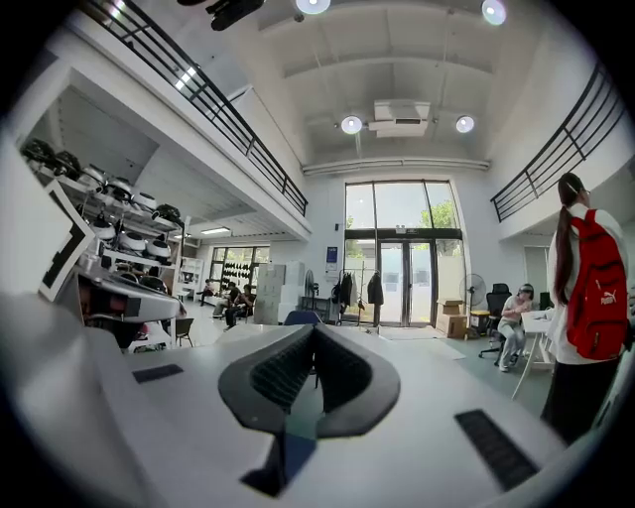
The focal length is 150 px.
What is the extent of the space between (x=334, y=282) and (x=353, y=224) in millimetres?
1864

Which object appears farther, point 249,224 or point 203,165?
point 249,224

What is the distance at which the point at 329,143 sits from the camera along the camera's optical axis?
450.8 centimetres

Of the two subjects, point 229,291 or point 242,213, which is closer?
point 242,213

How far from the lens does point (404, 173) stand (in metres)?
4.070

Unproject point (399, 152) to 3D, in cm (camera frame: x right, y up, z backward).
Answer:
(266.7, 327.1, -398.1)

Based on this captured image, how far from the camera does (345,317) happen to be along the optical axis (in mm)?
3996

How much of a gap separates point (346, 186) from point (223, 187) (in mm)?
4088

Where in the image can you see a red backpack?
(597, 289)

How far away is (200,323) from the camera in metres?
3.211

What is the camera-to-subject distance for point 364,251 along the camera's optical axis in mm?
4283

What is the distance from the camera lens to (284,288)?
158.09 inches

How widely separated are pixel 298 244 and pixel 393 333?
360.2cm

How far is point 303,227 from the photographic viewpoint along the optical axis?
412.3 cm

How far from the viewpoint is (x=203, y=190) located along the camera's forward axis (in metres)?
2.369

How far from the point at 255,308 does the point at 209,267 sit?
143.60 inches

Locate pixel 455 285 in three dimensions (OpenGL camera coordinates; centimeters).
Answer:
(381.8, -89.1, -321.6)

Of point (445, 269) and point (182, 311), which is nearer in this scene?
point (182, 311)
